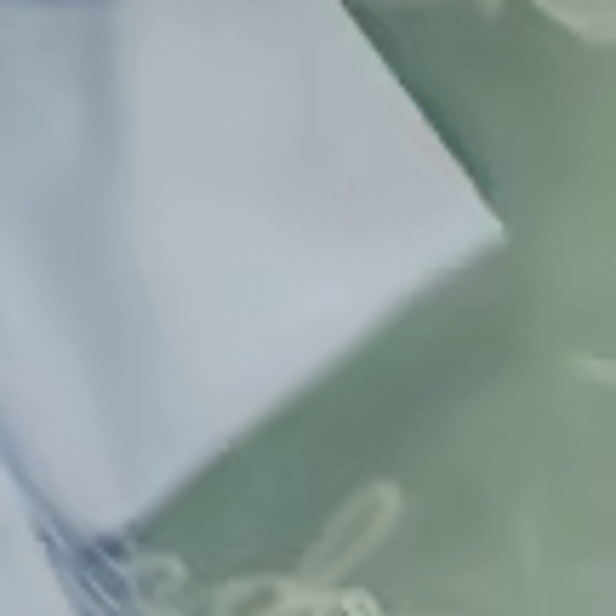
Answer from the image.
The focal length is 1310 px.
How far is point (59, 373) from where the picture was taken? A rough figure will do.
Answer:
24 cm.
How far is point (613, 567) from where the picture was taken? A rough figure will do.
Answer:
23 cm.
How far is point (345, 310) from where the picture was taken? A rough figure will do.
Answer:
23 cm.
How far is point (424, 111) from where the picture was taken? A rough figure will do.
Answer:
21 cm.
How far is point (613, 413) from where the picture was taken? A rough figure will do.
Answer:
22 cm.
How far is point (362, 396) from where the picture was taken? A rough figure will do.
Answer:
23 cm.
